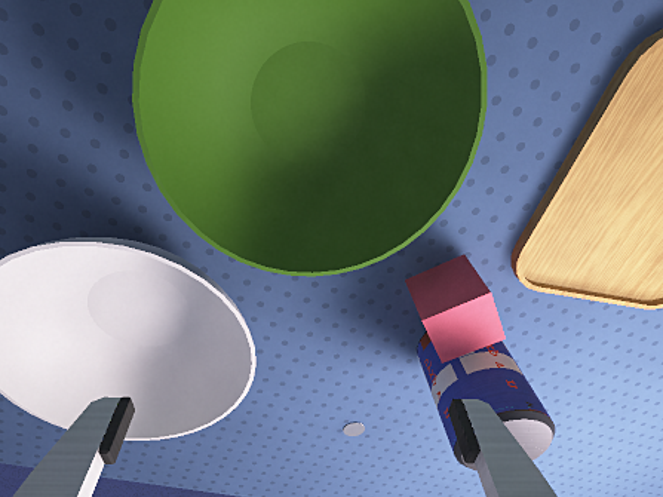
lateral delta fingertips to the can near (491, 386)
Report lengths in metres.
right by 0.135 m

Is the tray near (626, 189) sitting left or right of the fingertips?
right

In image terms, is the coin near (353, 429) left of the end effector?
nope

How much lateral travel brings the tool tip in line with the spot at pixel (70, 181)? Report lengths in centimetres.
left by 15.3 cm

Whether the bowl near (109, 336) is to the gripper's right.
nope

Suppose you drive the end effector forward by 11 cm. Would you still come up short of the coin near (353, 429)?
yep

